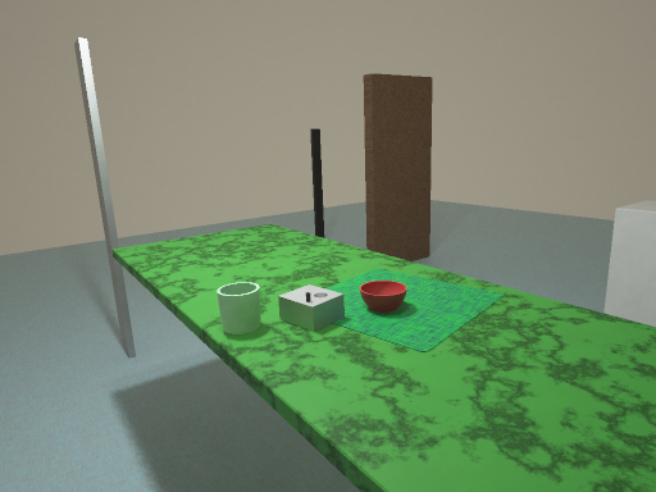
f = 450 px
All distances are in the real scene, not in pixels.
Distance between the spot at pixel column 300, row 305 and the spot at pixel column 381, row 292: 186 mm
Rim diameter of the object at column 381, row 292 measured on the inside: 81 mm
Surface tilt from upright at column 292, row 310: 0°
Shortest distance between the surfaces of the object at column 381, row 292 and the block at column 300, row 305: 40 mm
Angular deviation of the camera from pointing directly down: 76°
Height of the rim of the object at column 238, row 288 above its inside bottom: 62 mm
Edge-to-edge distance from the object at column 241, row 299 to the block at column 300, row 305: 33 mm
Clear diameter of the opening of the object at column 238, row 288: 62 mm
